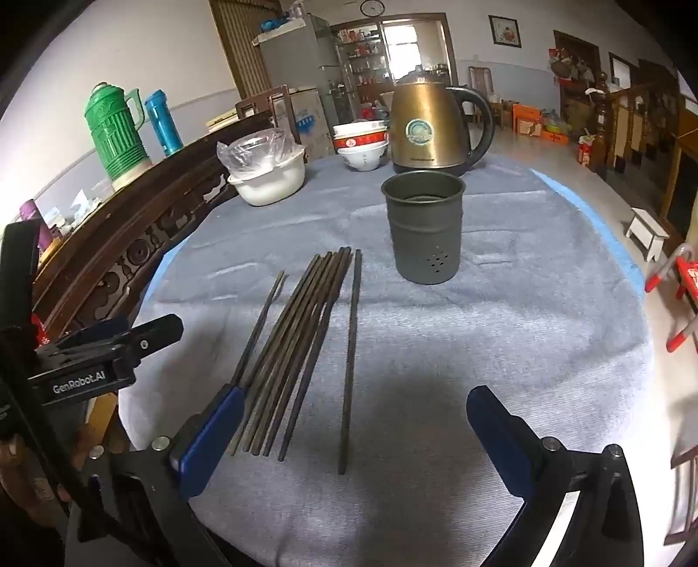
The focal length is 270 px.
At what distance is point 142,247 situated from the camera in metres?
0.448

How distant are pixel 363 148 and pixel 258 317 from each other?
41.0 cm

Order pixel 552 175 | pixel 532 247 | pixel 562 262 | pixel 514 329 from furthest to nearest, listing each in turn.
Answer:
pixel 552 175 → pixel 532 247 → pixel 562 262 → pixel 514 329

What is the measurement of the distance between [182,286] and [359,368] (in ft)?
1.152

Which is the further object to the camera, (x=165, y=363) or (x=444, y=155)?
(x=444, y=155)

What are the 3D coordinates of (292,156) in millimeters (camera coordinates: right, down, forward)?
(-125, -313, 482)

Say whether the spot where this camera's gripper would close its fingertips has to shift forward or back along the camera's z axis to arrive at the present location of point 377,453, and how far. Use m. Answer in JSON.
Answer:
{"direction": "forward", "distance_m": 0.050}

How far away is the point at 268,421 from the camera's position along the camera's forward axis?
21.2 centimetres

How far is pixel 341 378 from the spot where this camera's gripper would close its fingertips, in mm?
103

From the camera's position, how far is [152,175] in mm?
422

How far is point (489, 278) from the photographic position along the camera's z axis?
267 mm

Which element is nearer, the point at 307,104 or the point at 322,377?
the point at 322,377

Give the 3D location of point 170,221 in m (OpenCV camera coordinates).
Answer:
(-0.438, -0.207, 0.509)

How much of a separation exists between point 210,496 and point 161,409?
0.419 ft

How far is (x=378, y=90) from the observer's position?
3.154 metres

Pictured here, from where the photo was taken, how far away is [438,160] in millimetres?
425

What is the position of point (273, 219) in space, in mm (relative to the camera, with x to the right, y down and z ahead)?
(-150, -166, 472)

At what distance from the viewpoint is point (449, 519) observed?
0.435 feet

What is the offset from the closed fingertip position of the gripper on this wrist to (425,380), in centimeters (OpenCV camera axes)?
(5.9, 2.4, 8.1)

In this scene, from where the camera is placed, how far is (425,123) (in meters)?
0.381

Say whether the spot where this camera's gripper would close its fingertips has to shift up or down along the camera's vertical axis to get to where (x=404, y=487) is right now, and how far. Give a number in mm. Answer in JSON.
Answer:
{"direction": "down", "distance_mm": 91}

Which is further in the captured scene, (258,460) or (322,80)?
(322,80)

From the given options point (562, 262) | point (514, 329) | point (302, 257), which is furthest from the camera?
point (302, 257)

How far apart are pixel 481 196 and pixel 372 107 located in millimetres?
3971

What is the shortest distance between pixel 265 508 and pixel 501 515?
0.177m

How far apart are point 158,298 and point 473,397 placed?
496mm

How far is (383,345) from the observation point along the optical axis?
24.2 cm
